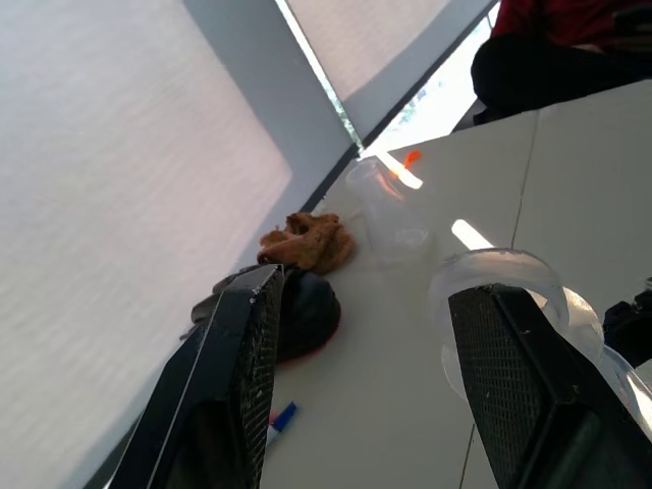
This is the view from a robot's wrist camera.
Q: Which of the spot at column 229, row 437 and the spot at column 118, row 98 is at the greater distance from the camera? Reply in plain English.
A: Probably the spot at column 118, row 98.
Q: The spot at column 256, row 171 or the spot at column 31, row 214, farther from camera? Reply in plain English.
A: The spot at column 256, row 171 is the more distant one.
Q: Can you tell me which is farther away, the spot at column 150, row 366 or the spot at column 341, row 28? Reply in plain English.
A: the spot at column 341, row 28
Q: What is the depth value of the spot at column 60, row 248, in centimeters? Reply in plain English.
A: It's about 63.8 cm away.
